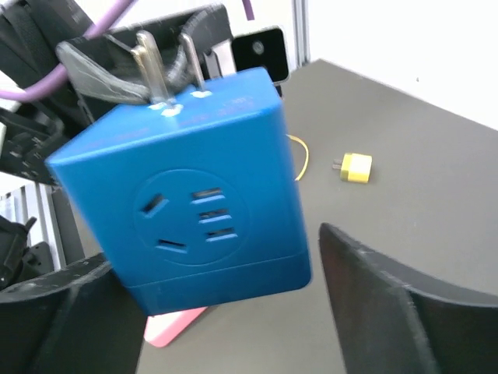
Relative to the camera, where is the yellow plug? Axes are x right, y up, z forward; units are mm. (173, 37, 495)
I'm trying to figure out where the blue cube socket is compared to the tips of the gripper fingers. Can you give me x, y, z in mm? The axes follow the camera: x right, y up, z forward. (-13, 19, -68)
